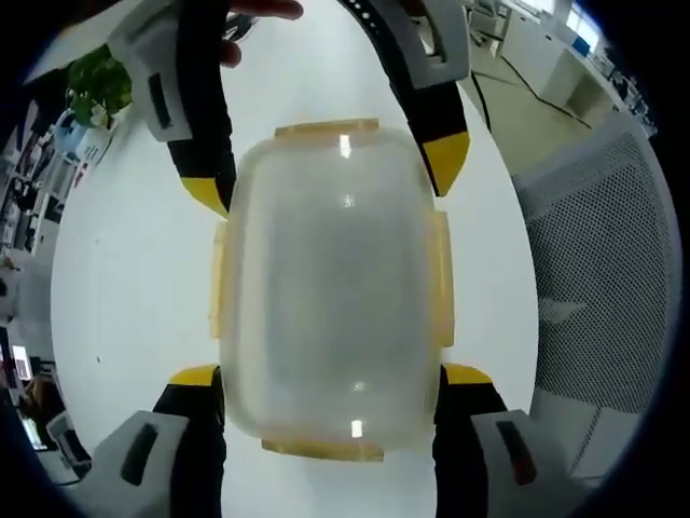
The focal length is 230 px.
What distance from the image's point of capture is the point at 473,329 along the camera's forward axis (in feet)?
0.487

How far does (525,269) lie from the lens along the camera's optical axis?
0.494ft

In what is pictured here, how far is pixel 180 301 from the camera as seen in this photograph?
0.182 metres

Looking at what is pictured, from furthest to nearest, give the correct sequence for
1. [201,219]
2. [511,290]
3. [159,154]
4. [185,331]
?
[159,154], [201,219], [185,331], [511,290]

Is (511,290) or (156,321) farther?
(156,321)

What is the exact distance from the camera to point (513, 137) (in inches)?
39.76

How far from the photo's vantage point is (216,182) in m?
0.096

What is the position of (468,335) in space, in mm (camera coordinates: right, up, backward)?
(99, -57, -148)

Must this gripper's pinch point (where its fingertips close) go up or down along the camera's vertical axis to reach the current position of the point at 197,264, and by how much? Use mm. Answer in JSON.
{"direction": "up", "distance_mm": 47}

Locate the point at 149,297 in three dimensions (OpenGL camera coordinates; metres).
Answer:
(-0.214, -0.041, -0.189)

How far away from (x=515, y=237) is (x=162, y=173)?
41.5cm

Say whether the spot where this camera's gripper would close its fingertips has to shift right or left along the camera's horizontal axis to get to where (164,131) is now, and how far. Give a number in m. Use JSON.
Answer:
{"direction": "left", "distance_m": 0.070}

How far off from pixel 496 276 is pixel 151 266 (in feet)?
1.134

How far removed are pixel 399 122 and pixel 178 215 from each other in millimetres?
253

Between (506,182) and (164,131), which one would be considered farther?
(506,182)

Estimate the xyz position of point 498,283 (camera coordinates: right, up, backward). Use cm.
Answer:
(13.0, -1.8, -15.2)

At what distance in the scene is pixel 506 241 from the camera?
0.519 ft

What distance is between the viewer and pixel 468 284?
15.6cm

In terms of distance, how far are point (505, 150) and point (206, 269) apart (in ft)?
5.111

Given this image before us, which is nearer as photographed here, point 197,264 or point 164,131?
point 164,131

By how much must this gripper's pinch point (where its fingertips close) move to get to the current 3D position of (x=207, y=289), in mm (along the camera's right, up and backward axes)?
(-115, 25, -56)

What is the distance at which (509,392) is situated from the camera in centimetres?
13.0

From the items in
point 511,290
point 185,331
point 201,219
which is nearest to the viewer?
point 511,290

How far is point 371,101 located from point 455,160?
17.5 centimetres

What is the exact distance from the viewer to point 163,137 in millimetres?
65

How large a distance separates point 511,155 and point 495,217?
137.6cm

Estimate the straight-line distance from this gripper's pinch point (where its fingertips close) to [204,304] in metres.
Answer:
0.131
